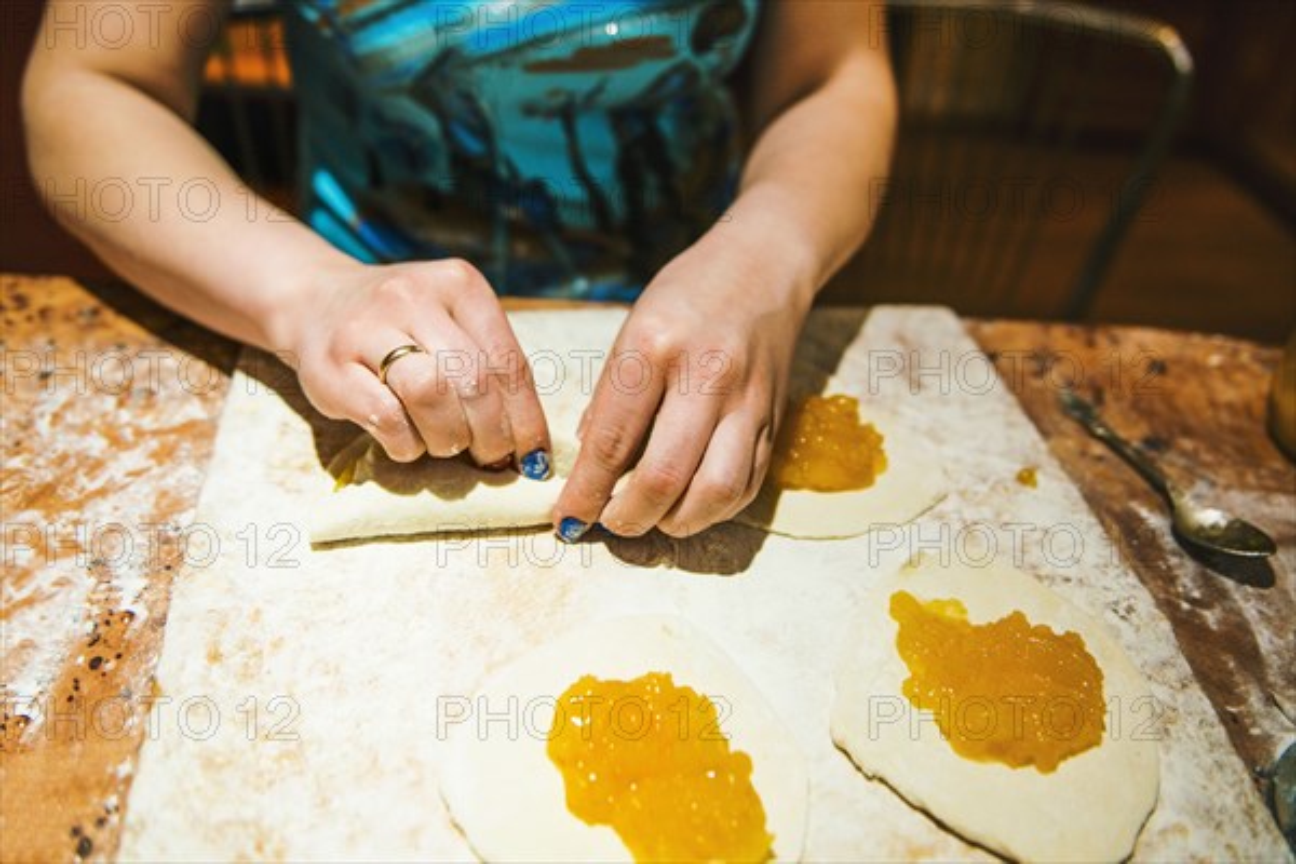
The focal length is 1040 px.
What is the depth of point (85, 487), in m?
0.362
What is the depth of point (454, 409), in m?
0.323
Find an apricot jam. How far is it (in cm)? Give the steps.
Location: (1001, 683)
Edge pixels: (891, 614), (1100, 737)
Size in pixels = sqrt((1100 - 891)^2 + (737 - 614)^2) = 243 px
Actual size: about 7.5 cm
Depth = focal length * actual size / size in pixels = 1040 * 7.5 / 243 = 32.1 cm
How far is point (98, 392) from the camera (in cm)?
39.7
